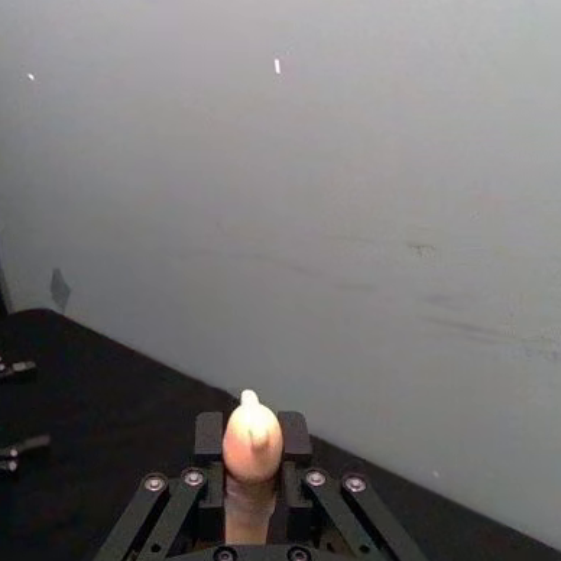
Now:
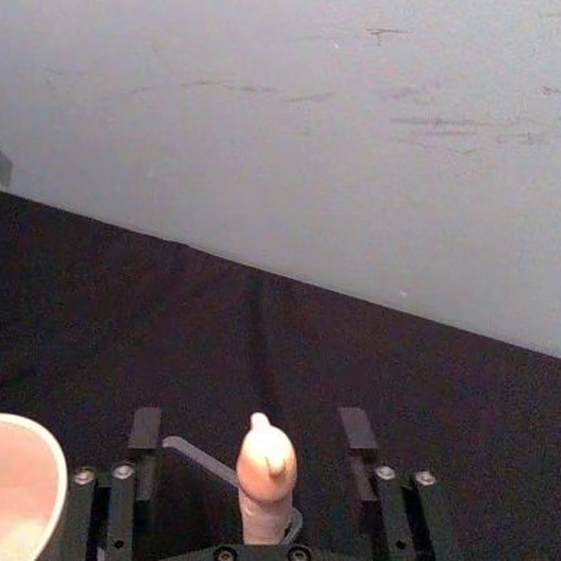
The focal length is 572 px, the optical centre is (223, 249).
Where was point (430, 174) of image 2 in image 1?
[461, 370]
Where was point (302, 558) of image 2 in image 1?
on the gripper
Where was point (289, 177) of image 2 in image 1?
[331, 350]
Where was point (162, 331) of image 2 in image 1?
hidden
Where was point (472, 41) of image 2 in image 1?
[500, 267]
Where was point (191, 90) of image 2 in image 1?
[246, 261]
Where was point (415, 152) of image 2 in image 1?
[448, 349]
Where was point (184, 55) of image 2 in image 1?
[242, 231]
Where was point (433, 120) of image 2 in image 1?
[465, 325]
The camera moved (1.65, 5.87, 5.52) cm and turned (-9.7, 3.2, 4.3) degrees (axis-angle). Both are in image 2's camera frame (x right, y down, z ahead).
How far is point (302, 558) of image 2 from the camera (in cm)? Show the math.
Same point in image 1: it moves with the camera, so can't triangulate
Depth by eye ~ 9.9 cm
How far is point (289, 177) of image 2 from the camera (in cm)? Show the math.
Same point in image 1: (331, 350)
Lens distortion: small
Corrected for the turn = (331, 350) rotated by (9.7, -3.2, -4.3) degrees = (300, 245)
Parallax in y = 245 - 177 = 68 px
Pixels from centre = 245 - 249 = -4 px
Depth = (focal length * move down - pixels from centre * move ahead) / parallax = (572 * 5.87 - (-4) * 5.52) / 68 = (3357.64 - (-22.08)) / 68 = 3379.72 / 68 = 49.7 cm
